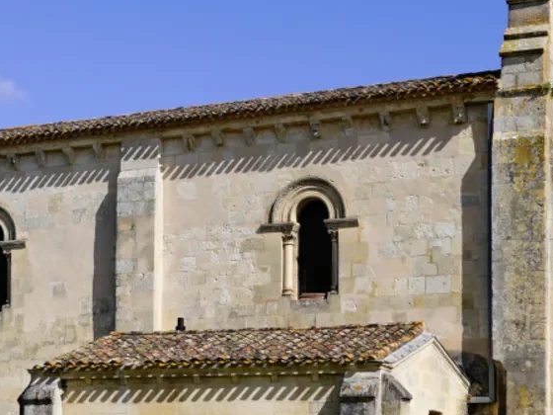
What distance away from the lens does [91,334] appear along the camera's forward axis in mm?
29965

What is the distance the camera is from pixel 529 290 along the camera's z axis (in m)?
25.8

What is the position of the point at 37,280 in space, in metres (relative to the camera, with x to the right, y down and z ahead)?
(-4.26, 1.29, 30.75)

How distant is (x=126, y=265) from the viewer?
29.5 m

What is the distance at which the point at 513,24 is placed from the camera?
88.2 ft

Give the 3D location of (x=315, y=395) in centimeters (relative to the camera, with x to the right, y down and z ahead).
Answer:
(55, 266, 2471)

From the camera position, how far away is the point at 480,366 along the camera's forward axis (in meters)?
26.1

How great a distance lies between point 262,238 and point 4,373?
5651 millimetres

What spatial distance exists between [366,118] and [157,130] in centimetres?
399

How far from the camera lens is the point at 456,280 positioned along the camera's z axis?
2652 cm

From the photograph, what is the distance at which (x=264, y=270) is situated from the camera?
28362 mm

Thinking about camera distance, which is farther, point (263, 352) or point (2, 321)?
point (2, 321)

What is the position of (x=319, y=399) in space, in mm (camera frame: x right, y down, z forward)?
(604, 2711, 24686)

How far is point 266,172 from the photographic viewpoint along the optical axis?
93.6 feet

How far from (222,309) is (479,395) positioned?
15.9 ft

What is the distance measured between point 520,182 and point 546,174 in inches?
16.0

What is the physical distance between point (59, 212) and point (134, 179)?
1826mm

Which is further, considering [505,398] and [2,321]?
[2,321]

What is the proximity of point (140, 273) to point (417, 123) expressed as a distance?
18.2 ft

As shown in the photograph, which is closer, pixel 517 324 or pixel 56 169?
pixel 517 324

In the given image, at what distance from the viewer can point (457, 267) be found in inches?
1045
